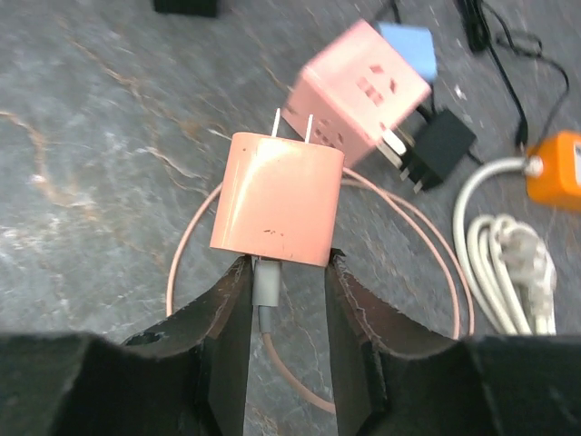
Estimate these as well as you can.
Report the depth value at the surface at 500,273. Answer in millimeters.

~260 mm.

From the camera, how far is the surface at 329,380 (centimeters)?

~24.2 cm.

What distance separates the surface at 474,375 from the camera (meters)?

~0.034 m.

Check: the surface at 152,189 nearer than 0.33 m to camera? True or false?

True.

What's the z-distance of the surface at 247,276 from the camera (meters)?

~0.119 m.

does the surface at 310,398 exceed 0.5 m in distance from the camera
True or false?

False.

